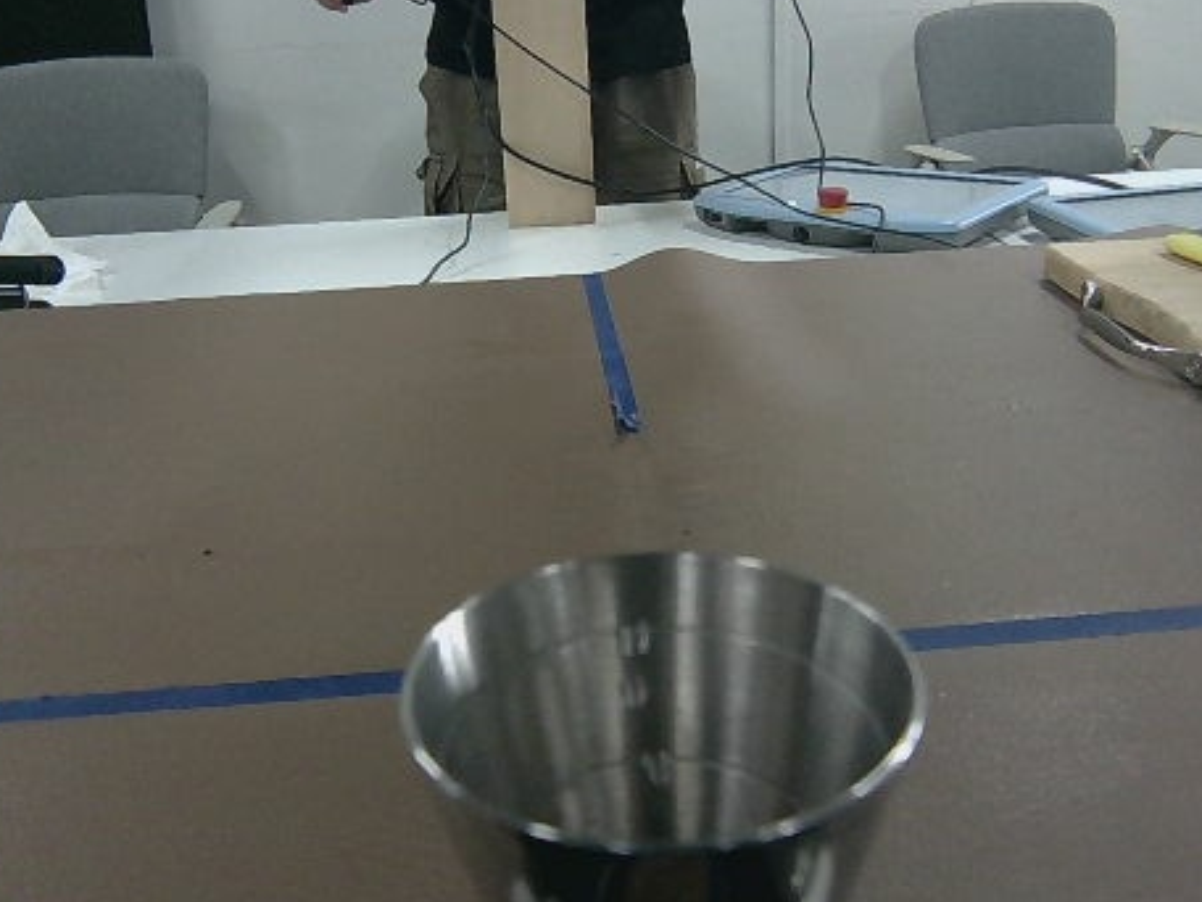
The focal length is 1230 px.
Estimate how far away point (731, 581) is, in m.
0.212
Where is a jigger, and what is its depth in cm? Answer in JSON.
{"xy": [660, 737], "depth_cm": 21.1}
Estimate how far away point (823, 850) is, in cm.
16.1
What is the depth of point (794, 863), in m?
0.158
